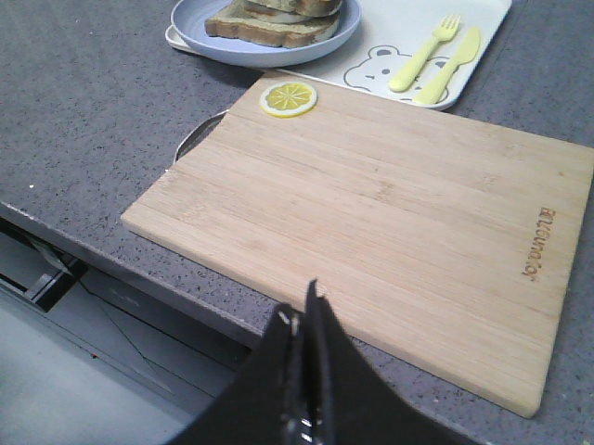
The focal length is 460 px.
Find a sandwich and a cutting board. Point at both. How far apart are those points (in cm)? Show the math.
Sandwich: pixel (263, 22), depth ≈ 53.1 cm
Cutting board: pixel (432, 222), depth ≈ 35.2 cm
Gap in the image plane ≈ 26.7 cm
Depth gap = 53.1 − 35.2 = 17.9 cm
Straight-line distance = √(gap in the image plane² + depth gap²) = √(26.7² + 17.9²) = 32.1 cm
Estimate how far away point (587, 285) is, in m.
0.324
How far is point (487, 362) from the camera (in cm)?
28.1
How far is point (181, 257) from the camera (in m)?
0.371
